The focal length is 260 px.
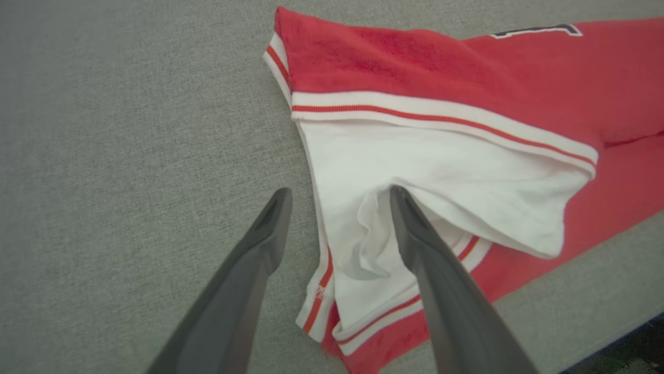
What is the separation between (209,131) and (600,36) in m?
0.276

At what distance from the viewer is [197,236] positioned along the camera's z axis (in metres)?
0.140

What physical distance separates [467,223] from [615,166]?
0.125 m

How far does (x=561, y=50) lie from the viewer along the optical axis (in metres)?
0.163

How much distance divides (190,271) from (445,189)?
140mm

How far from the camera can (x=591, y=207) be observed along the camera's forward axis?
0.145m

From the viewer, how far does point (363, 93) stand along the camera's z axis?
14.0 centimetres

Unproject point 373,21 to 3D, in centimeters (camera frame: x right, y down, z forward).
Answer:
(3.0, -11.2, 18.1)

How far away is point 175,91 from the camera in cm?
16.5

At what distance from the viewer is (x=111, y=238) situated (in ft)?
0.457

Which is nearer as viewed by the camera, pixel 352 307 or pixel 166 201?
pixel 352 307

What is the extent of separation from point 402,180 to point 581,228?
0.384ft

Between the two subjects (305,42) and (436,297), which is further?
(305,42)

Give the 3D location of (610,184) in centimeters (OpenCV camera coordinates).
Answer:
(17.2, 0.4, 14.8)

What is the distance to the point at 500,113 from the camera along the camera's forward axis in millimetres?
138

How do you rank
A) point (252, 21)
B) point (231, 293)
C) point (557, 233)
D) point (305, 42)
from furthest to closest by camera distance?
point (252, 21) > point (305, 42) > point (557, 233) > point (231, 293)

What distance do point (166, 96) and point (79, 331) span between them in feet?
0.472

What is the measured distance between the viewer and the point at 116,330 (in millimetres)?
128

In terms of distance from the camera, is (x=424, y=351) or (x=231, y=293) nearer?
(x=231, y=293)

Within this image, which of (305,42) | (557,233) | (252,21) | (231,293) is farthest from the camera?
(252,21)

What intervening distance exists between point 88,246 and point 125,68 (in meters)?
0.121

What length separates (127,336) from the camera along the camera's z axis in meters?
0.128

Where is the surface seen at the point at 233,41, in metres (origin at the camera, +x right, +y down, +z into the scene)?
(-0.069, -0.096, 0.176)
